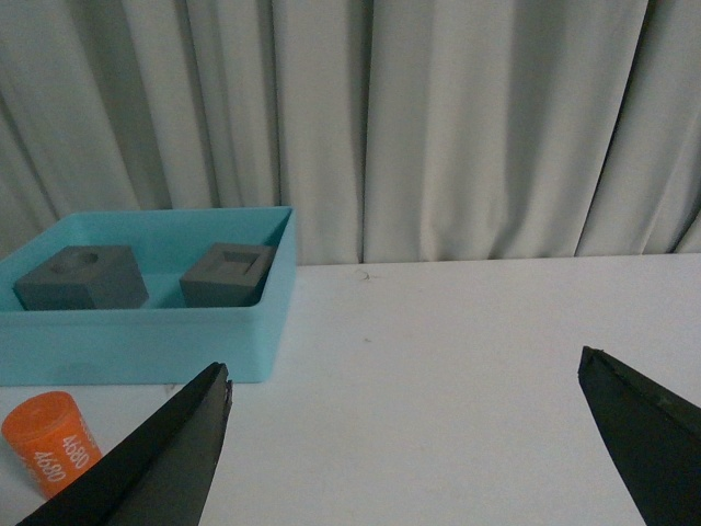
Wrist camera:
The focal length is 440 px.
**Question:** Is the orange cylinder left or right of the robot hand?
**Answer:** left

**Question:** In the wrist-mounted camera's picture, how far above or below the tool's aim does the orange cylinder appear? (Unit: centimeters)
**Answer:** down 19.4

